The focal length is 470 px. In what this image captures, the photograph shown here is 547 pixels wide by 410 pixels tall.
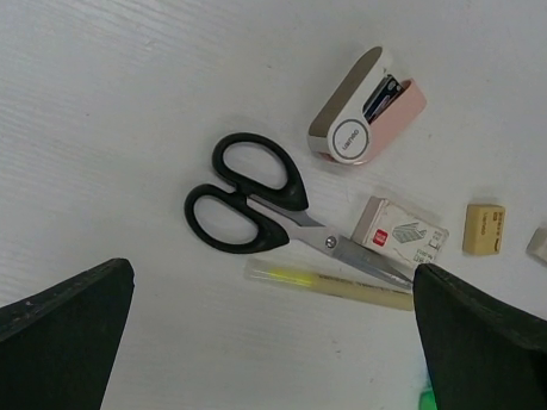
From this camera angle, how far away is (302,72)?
253 mm

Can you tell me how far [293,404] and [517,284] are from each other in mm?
183

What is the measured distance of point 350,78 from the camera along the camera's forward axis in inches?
9.99

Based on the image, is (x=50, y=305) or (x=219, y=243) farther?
(x=219, y=243)

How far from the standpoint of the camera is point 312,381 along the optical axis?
0.952 ft

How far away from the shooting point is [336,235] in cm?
27.3

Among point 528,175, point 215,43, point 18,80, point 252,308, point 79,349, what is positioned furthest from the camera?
point 528,175

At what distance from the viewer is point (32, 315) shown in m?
0.097

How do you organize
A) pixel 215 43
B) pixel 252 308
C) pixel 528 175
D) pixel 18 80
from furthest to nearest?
pixel 528 175, pixel 252 308, pixel 215 43, pixel 18 80

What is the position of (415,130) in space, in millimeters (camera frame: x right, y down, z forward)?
(86, -45, 281)

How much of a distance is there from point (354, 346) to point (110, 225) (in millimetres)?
167

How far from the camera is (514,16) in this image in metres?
0.289

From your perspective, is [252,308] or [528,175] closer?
[252,308]

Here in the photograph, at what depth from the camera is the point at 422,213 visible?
294mm

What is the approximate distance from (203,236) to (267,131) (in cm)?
6.6

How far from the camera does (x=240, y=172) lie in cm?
25.2

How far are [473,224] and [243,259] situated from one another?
15.3 centimetres

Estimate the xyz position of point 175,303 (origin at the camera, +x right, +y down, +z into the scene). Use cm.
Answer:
(-5.3, 5.4, 25.4)

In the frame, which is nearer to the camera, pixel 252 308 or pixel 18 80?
pixel 18 80

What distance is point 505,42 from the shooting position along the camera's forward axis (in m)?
0.290

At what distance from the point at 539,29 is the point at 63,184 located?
300mm

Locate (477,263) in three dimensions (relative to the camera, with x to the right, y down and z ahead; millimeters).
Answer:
(140, 41, 315)

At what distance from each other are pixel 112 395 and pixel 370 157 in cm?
19.0
